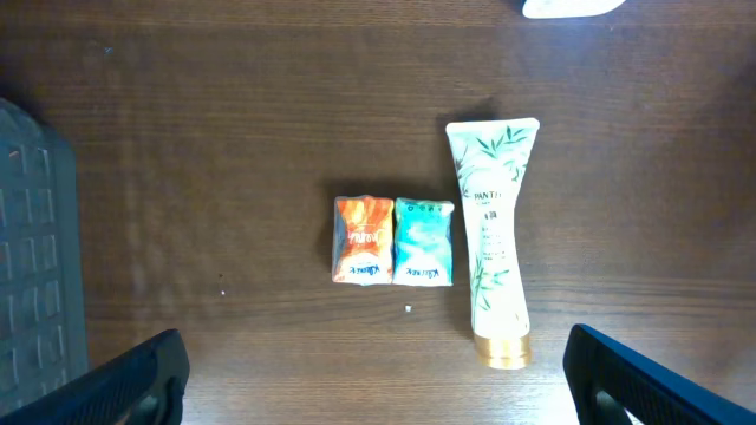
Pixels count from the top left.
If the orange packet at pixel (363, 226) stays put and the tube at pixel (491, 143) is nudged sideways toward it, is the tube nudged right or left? left
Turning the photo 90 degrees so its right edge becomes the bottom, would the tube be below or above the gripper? below
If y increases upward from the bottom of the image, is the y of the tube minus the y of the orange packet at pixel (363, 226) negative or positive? positive
